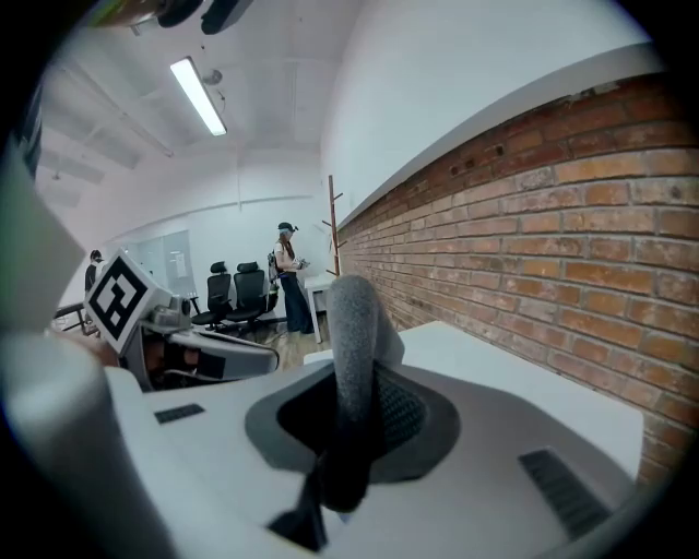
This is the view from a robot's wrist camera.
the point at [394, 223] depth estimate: 99.9 centimeters
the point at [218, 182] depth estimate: 205.4 centimeters
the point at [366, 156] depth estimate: 89.6 centimeters
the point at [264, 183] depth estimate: 232.5 centimeters
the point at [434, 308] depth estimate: 74.1 centimeters
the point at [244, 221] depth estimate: 230.0 centimeters
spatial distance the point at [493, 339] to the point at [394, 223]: 81.6 centimeters
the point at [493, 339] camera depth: 44.5 centimeters
